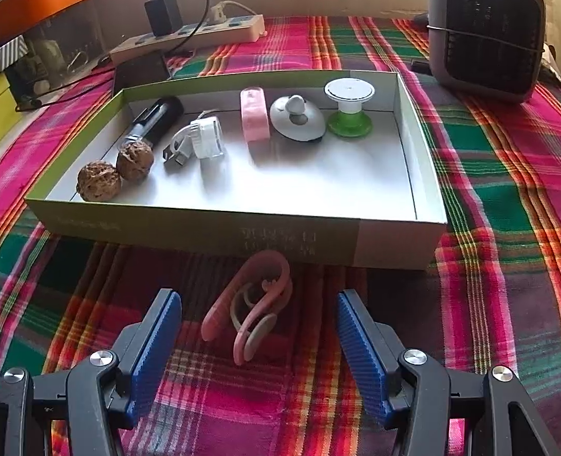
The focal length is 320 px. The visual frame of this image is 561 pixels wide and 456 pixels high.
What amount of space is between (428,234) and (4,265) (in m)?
0.277

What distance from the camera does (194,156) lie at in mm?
218

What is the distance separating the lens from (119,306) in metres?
0.147

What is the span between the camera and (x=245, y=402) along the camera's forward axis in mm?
114

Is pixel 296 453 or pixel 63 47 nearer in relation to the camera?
pixel 296 453

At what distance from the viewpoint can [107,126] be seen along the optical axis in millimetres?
235

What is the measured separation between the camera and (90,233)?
0.168m

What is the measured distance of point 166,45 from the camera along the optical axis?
39.9 centimetres

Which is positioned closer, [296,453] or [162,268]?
[296,453]

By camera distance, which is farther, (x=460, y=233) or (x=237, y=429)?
(x=460, y=233)

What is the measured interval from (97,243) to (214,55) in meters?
0.296

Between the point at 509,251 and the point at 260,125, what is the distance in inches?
6.94

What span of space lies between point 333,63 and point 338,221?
256mm

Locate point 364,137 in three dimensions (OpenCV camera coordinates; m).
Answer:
(0.060, -0.063, 0.212)

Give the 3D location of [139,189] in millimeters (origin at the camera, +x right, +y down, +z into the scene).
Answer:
(-97, -26, 203)

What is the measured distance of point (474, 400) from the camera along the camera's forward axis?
0.064 meters

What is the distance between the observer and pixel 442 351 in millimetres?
119
